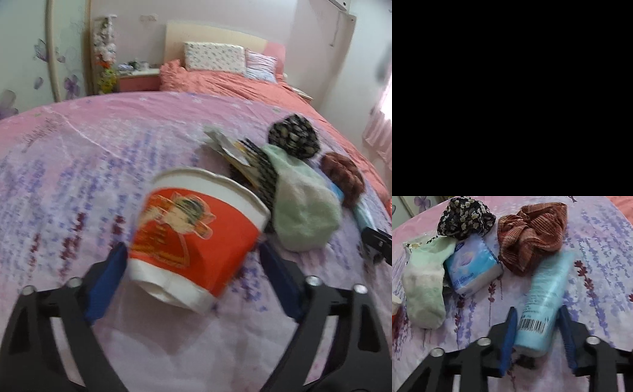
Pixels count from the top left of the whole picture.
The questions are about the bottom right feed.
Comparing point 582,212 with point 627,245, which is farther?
point 582,212

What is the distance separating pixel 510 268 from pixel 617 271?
106mm

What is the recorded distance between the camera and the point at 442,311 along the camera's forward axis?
136 mm

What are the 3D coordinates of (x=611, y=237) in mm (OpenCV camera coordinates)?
(112, -63, 148)

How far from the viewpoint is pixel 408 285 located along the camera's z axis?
0.481 feet

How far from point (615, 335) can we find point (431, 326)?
166 millimetres

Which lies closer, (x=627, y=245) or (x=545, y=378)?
(x=545, y=378)

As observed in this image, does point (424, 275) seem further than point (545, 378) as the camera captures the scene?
Yes

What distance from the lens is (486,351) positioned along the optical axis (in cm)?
7.9

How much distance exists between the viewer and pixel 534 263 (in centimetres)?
15.0

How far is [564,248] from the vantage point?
160 millimetres

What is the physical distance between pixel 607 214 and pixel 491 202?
0.21 metres

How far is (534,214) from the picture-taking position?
15.8 cm

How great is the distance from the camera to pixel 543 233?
0.14 m

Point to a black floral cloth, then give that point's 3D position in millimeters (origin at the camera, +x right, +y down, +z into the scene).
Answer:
[464, 219], at (-60, -86, 169)

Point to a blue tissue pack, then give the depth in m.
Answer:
(472, 263), 0.155 m

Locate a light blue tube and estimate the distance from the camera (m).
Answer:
[547,294], 0.117 m

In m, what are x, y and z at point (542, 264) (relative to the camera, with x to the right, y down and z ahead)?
(0.027, -0.027, 0.141)

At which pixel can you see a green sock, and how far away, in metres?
(425, 279), 0.138 metres

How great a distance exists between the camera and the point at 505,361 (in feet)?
0.26

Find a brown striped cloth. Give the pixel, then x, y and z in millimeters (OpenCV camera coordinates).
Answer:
(534, 235), at (19, -53, 137)

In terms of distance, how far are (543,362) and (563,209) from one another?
0.501 ft
